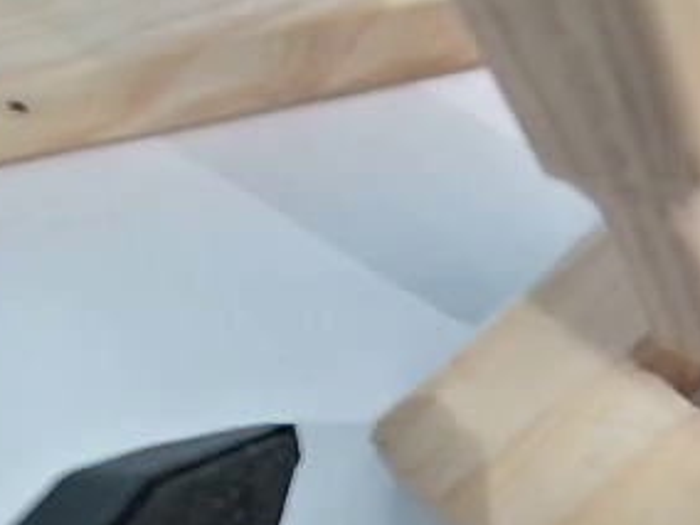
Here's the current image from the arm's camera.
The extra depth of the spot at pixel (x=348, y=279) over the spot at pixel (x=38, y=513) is 3 inches.
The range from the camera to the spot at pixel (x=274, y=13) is 7 inches.
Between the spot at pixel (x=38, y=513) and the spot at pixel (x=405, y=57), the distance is 5 inches.
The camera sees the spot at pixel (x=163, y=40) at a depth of 7 inches.
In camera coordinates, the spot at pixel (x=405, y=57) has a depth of 7 inches.
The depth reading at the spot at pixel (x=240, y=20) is 7 inches.
